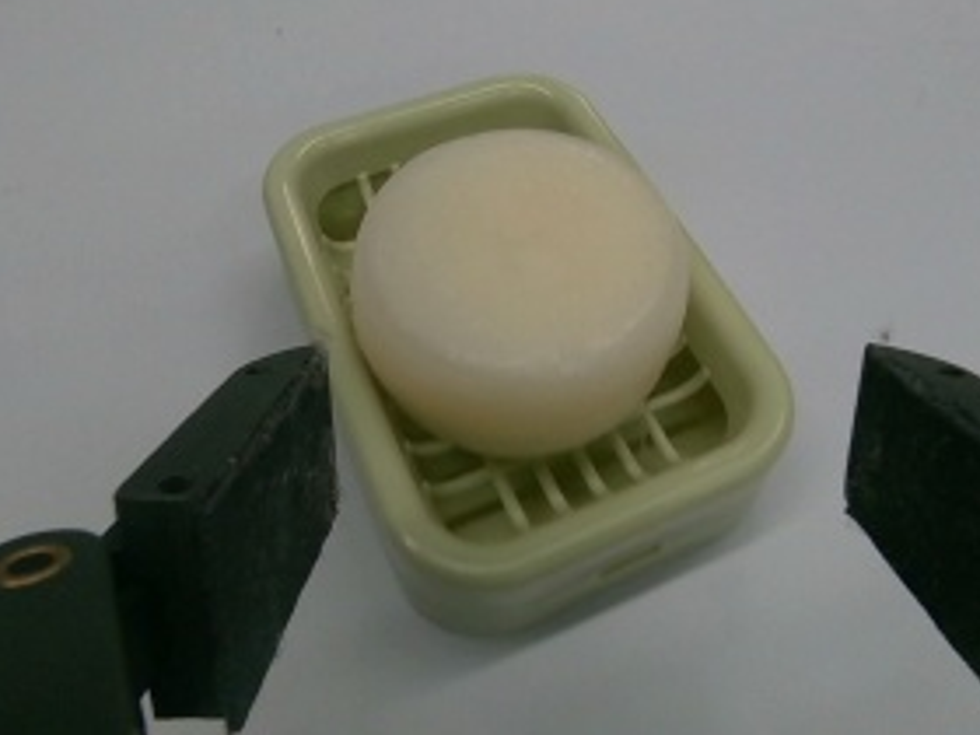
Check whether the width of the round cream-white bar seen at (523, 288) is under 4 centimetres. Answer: no
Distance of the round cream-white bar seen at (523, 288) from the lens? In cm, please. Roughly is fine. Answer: 14 centimetres
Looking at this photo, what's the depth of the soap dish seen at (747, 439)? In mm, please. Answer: 145 millimetres
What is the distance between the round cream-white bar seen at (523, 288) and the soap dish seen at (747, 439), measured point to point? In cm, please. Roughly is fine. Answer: 5 centimetres
